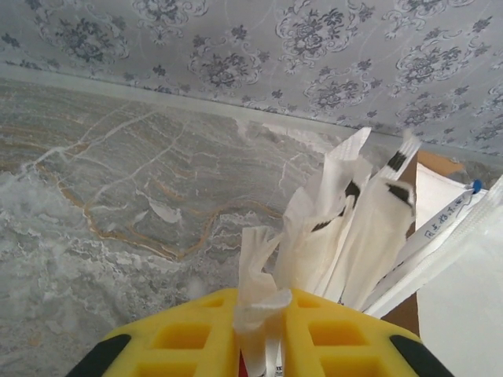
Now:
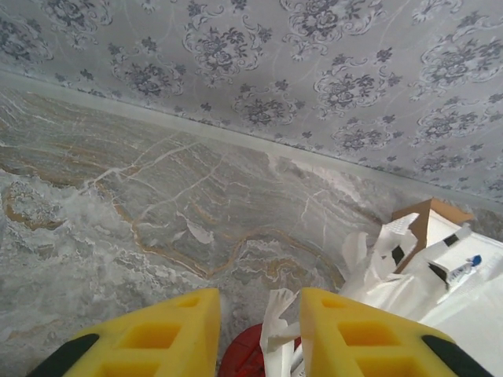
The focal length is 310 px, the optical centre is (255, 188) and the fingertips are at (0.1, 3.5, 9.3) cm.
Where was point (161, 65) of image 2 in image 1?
[95, 19]
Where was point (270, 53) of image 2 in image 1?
out of view
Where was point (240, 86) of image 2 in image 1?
[193, 38]
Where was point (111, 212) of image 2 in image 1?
[57, 197]
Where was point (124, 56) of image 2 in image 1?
[48, 11]
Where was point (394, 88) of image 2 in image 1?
[367, 23]
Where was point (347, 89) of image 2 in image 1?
[314, 30]
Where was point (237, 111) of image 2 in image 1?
[195, 73]
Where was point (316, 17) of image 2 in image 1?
out of view
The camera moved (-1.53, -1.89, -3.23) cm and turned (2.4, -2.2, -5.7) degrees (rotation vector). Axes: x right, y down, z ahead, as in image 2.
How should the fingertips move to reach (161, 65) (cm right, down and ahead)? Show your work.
In image 1: (95, 19)
Lens distortion: small
With the camera's turn undone = (95, 19) rotated by (-2.4, 2.2, 5.7) degrees = (129, 24)
Parallax in y = 24 - 65 = -41 px
Pixels from centre = 24 - 188 = -164 px
Depth = (focal length * move down - pixels from centre * move ahead) / parallax = (310 * (-1.89) - (-164) * (-3.23)) / (-41) = (-585.9 - 529.72) / (-41) = -1115.62 / (-41) = 27.2 cm
Right of the camera ~ -8.3 cm
Down from the camera ~ -11.0 cm
Offset = (right, down, depth) - fingertips = (-8.3, -11.0, 27.2) - (0.1, 3.5, 9.3) = (-8.4, -14.5, 17.9) cm
Is that point where the fingertips would close? no
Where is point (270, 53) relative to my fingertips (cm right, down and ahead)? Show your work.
In image 1: out of view, so can't triangulate
Estimated depth ~ 24.6 cm
Right of the camera = (x - centre x) * depth / focal length = (270 - 255) * 24.6 / 310 = 1.2 cm
Down from the camera = (y - centre y) * depth / focal length = (53 - 188) * 24.6 / 310 = -10.7 cm
Offset = (right, down, depth) - fingertips = (1.2, -10.7, 24.6) - (0.1, 3.5, 9.3) = (1.1, -14.2, 15.3) cm
Is that point where the fingertips would close? no
